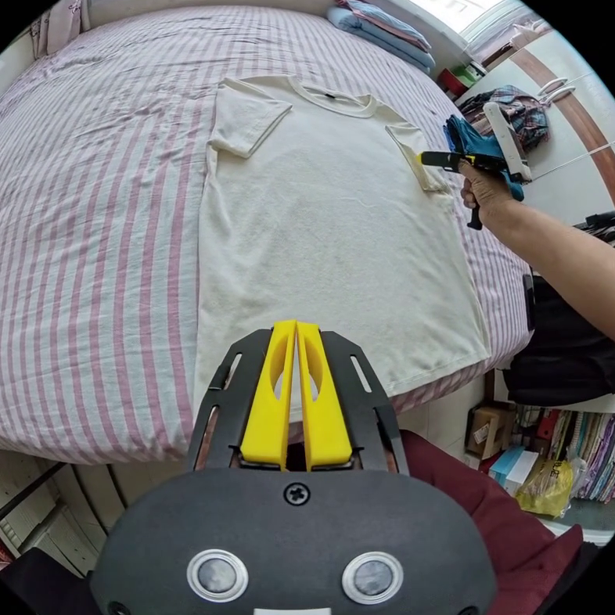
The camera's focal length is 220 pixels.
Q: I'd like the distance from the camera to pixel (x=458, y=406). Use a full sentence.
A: From the lens, pixel (x=458, y=406) is about 127.0 centimeters away.
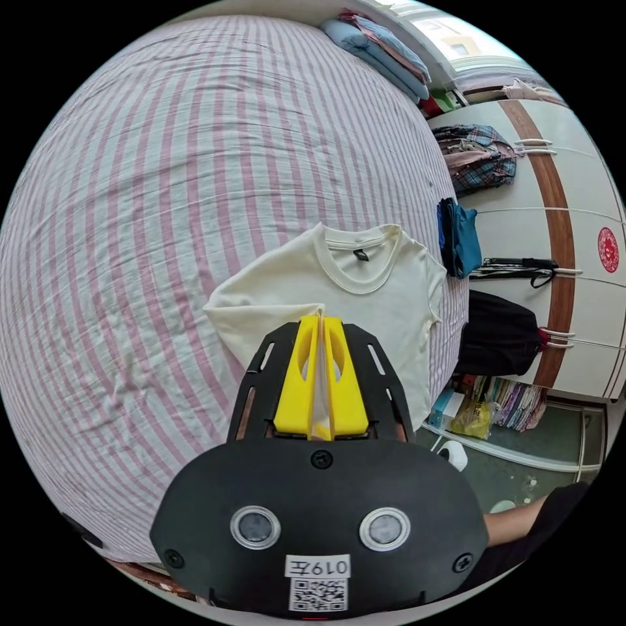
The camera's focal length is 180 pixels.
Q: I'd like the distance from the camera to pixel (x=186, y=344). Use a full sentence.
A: From the lens, pixel (x=186, y=344) is about 18.9 centimeters away.
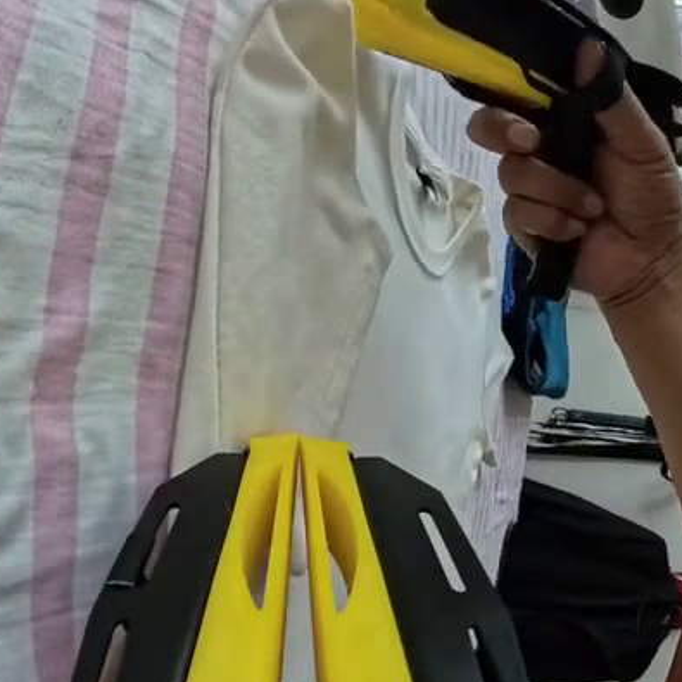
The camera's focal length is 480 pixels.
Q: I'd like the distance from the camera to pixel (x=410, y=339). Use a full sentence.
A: From the lens, pixel (x=410, y=339) is about 36.9 centimeters away.
